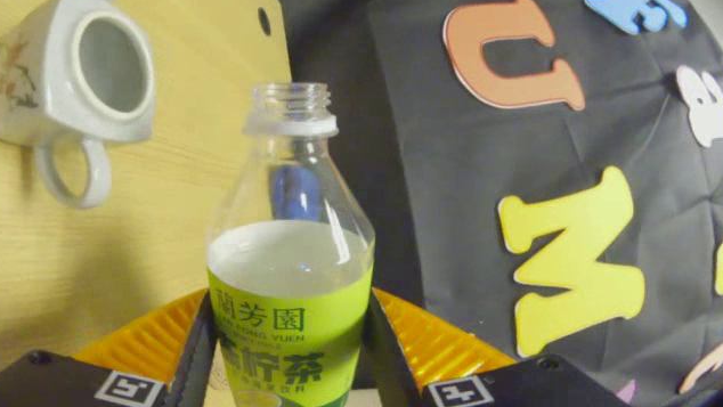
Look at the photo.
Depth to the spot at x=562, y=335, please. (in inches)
Approximately 24 in
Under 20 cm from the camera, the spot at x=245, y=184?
Yes
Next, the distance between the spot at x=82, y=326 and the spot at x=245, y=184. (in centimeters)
Approximately 14 cm
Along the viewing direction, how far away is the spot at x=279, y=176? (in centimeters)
Approximately 11 cm
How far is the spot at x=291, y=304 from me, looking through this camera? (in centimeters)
Approximately 11 cm
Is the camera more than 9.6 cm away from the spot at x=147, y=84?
Yes
